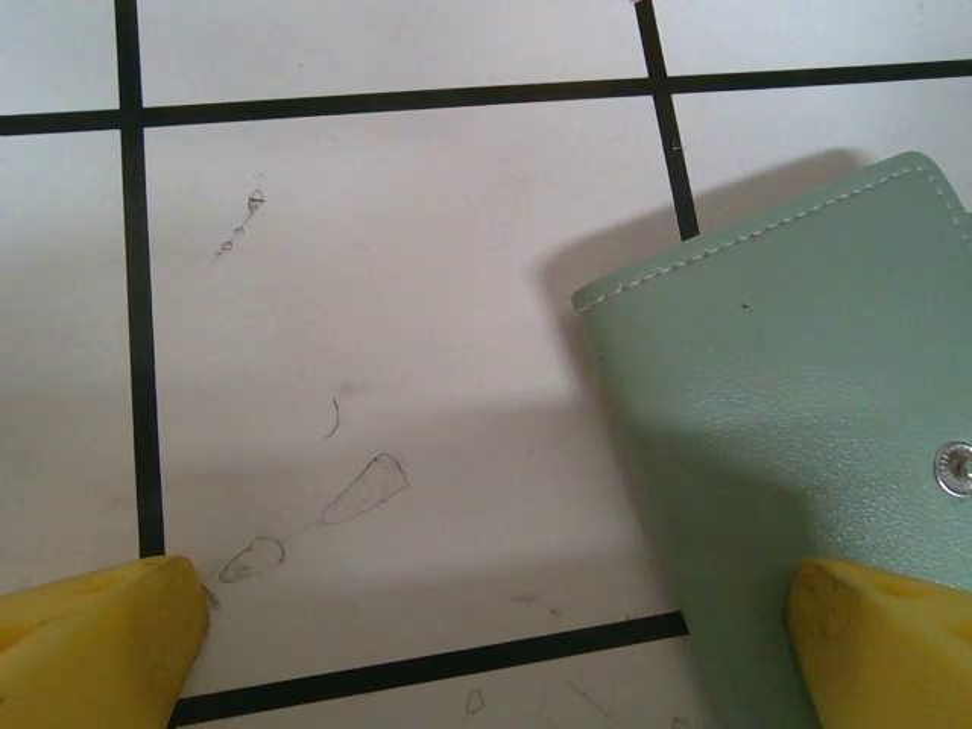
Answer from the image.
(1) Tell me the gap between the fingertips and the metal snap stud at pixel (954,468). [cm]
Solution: Approximately 7.7 cm.
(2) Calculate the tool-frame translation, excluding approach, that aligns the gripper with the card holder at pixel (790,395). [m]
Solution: 0.048 m right, 0.025 m up.
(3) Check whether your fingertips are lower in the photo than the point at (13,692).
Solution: No.
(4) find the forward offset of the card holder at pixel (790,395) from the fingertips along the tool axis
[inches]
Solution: Approximately 0.6 in.
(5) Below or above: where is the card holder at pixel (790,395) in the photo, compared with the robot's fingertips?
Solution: Above.
